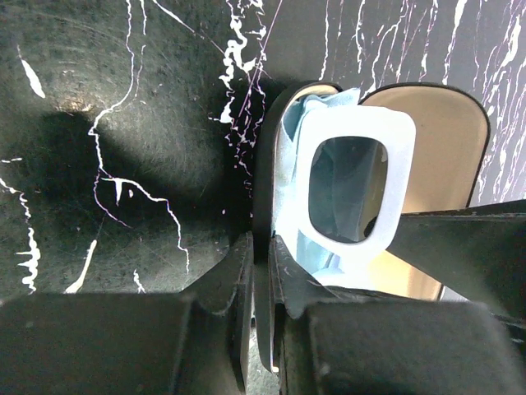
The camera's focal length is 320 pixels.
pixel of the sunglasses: <397, 155>
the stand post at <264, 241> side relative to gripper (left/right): Not found.
